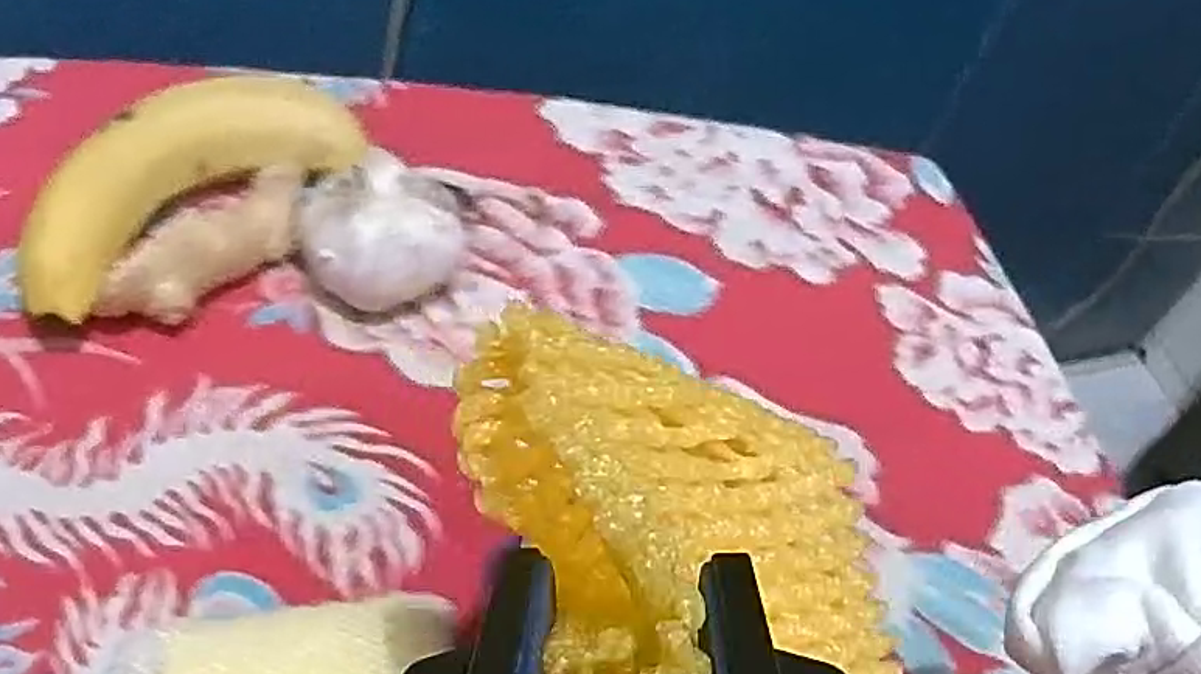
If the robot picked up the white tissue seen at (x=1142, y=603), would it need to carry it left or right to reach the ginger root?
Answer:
left
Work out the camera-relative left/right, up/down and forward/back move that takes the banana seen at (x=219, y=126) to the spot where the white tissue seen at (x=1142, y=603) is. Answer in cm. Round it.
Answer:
24 centimetres right; 12 centimetres down; 14 centimetres back
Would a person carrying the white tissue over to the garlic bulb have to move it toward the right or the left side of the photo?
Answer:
left
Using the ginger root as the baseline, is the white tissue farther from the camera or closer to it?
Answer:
closer
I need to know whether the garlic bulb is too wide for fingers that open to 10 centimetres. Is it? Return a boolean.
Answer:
false
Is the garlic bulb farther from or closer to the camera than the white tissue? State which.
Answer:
farther
